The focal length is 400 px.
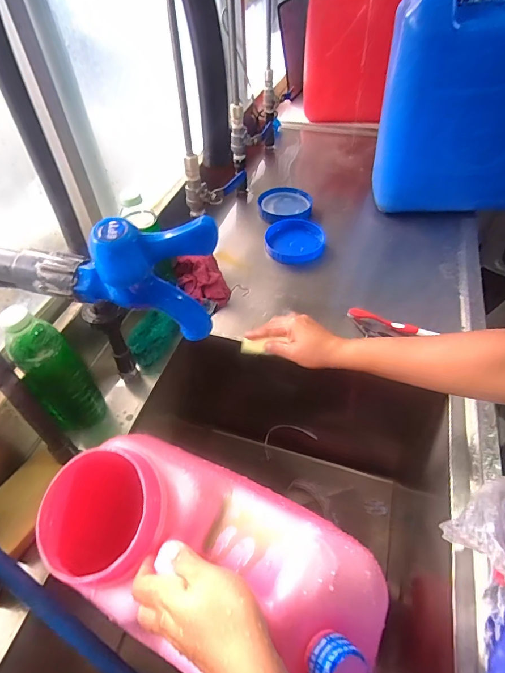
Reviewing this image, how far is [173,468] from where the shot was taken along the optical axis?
1.357ft

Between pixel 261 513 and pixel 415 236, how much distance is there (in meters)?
0.65

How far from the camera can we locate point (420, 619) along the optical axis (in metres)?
0.62

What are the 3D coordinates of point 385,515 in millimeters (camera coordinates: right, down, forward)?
(267, 355, 814)

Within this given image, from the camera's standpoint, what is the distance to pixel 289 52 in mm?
1286

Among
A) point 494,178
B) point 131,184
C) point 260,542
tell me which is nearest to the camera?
point 260,542

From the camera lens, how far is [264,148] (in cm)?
107.7

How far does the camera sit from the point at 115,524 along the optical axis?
392mm

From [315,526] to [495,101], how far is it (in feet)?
2.51

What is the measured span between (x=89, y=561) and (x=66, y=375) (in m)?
0.22

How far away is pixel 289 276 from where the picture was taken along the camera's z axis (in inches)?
29.88

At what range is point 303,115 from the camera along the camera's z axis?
138.0 cm

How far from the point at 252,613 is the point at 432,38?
31.95 inches

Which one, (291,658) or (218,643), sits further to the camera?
(291,658)

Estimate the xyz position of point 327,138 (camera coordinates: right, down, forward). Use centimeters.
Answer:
(22.0, -58.4, 113.2)

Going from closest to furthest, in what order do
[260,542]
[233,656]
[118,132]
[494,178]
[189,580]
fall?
[233,656] → [189,580] → [260,542] → [494,178] → [118,132]

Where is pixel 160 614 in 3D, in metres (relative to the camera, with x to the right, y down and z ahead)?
(-0.068, 0.205, 0.304)

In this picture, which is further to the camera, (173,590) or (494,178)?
(494,178)

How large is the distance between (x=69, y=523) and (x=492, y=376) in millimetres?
459

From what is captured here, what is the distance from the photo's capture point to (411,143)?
779 mm

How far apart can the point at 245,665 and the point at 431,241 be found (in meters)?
0.77

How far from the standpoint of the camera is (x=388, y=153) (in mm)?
811

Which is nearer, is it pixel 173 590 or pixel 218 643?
pixel 218 643
